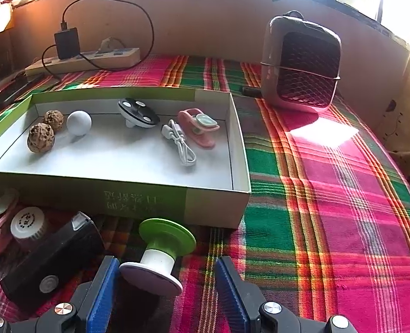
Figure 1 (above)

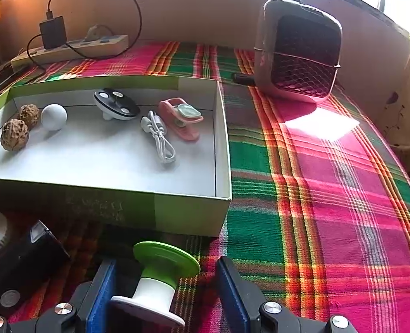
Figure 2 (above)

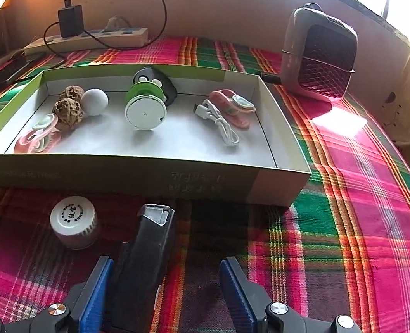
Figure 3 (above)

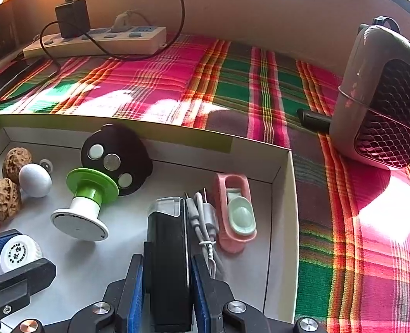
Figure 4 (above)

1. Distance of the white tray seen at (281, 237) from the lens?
12.5cm
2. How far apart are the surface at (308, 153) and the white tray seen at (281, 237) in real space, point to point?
10.6cm
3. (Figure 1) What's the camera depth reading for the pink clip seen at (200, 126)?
21.6cm
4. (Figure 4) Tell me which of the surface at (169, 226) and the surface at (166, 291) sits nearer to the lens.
the surface at (166, 291)
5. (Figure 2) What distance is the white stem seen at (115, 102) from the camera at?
20.4cm
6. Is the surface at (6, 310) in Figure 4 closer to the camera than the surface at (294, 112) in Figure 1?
yep
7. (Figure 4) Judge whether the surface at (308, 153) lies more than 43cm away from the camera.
nope
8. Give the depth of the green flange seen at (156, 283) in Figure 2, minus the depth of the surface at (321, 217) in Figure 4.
-6.9cm
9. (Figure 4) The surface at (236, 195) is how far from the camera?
13.4cm
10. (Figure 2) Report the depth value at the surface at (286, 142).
22.3cm
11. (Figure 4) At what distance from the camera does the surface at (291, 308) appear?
8.4cm
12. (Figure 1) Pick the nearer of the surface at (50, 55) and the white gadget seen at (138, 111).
the white gadget seen at (138, 111)
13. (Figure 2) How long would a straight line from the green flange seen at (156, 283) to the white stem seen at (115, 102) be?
16.9cm
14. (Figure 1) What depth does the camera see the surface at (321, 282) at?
13.2cm
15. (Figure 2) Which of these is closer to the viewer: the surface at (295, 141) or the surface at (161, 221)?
the surface at (161, 221)
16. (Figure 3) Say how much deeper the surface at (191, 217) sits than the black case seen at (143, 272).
5.3cm
